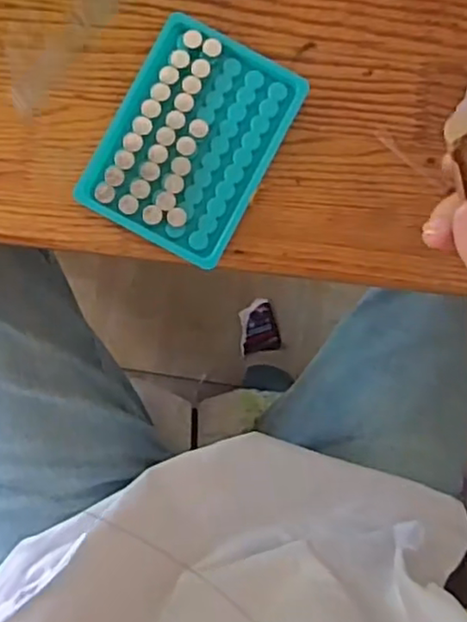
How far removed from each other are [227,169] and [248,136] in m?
0.024

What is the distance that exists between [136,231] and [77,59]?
11.4 cm

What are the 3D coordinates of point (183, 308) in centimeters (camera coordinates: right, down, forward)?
(-7.1, -0.4, 92.3)

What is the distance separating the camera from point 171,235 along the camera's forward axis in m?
0.387

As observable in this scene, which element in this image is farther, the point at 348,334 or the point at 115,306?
the point at 115,306

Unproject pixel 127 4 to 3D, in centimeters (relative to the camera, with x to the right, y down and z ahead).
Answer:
(-6.6, -19.0, 39.2)

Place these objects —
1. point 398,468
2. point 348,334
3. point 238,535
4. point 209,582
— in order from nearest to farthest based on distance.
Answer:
point 209,582 → point 238,535 → point 398,468 → point 348,334

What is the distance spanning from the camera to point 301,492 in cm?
50.0

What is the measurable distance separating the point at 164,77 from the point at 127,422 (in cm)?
27.5

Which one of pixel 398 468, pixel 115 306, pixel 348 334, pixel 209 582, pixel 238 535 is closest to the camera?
pixel 209 582

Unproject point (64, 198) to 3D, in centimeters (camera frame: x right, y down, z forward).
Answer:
(-10.3, -6.9, 38.7)

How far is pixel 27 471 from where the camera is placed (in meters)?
0.475

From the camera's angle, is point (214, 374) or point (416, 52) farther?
point (214, 374)

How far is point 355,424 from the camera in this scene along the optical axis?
0.558 meters

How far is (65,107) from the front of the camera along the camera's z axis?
1.274 ft

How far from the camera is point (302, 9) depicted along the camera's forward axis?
15.82 inches

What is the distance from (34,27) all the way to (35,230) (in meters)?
0.125

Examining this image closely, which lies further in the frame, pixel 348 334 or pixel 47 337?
pixel 348 334

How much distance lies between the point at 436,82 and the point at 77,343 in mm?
320

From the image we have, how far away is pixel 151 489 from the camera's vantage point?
0.435 m

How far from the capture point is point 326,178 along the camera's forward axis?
403 millimetres

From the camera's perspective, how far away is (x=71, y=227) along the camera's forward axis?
387 mm

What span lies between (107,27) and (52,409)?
0.881 ft
